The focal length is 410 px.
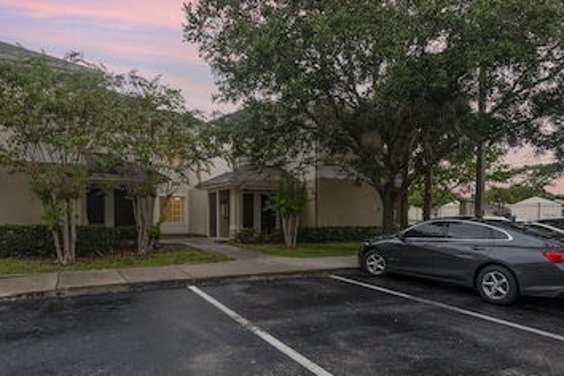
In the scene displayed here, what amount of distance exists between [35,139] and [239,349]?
872 cm

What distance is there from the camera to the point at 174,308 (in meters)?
6.58

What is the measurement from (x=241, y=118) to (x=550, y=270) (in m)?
9.69

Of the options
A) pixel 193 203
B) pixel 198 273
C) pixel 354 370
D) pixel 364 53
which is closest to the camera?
pixel 354 370

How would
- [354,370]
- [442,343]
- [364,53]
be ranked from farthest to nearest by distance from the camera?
[364,53], [442,343], [354,370]

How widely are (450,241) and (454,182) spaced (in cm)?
1859

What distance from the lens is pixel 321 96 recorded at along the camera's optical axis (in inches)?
489

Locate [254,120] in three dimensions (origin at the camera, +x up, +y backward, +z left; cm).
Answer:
(219, -1367, 99)

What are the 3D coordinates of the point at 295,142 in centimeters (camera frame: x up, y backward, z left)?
(155, -1473, -40)

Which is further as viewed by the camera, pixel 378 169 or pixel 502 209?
pixel 502 209

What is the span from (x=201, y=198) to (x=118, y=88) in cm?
1149

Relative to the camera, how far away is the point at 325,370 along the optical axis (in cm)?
411

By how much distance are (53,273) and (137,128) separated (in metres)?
4.43

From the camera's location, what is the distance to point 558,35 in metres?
10.2

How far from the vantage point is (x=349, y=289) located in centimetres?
830

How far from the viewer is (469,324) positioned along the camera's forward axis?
589 centimetres

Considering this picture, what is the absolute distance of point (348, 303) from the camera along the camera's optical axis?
705cm

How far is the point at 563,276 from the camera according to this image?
6595 millimetres

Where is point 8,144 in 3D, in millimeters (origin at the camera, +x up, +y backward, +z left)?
(1165, -10463, 7371)

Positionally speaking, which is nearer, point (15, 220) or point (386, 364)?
point (386, 364)

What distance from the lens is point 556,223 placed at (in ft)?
32.2

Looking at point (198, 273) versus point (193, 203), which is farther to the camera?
point (193, 203)

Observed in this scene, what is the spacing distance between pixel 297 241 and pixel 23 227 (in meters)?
10.3
